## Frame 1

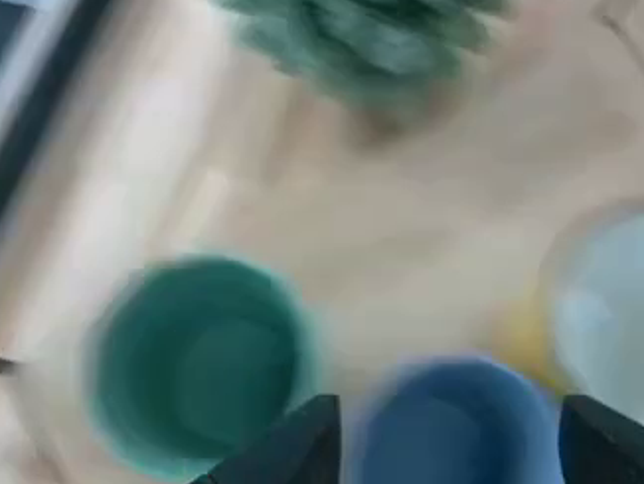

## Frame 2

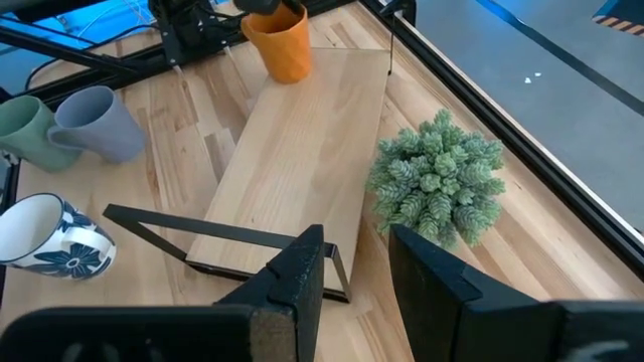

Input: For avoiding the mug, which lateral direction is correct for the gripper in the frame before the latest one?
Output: right
